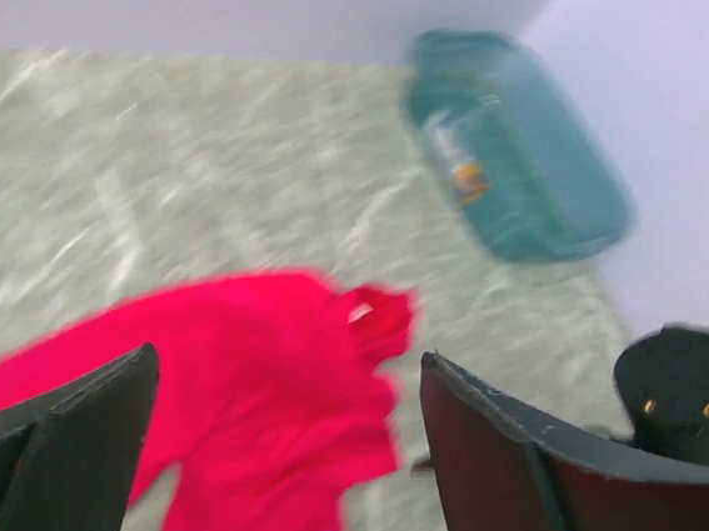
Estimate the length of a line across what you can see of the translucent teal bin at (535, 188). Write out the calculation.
Actual span ~ 37.7 cm
Edge pixels: (431, 32), (581, 258)
Span in the image = sqrt((581 - 431)**2 + (258 - 32)**2) = 271 px
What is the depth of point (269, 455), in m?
0.43
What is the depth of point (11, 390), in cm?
38.6
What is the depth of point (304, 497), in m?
0.43
